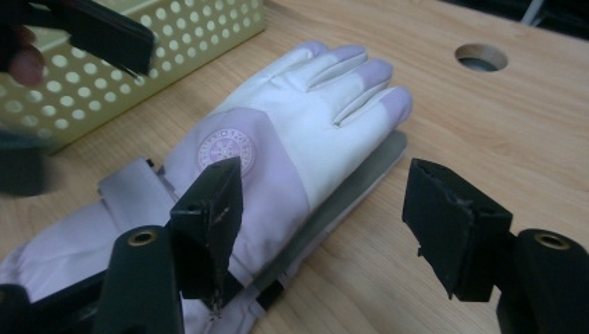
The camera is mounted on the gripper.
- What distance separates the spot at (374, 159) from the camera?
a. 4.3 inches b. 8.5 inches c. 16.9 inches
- b. 8.5 inches
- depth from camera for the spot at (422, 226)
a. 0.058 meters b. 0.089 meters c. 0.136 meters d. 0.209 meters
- b. 0.089 meters
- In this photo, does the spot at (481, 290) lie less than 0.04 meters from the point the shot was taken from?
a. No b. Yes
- a. No
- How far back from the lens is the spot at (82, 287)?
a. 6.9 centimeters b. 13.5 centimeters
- a. 6.9 centimeters
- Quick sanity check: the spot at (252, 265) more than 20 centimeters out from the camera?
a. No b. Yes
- a. No
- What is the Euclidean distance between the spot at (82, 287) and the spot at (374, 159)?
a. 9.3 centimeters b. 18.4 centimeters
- b. 18.4 centimeters
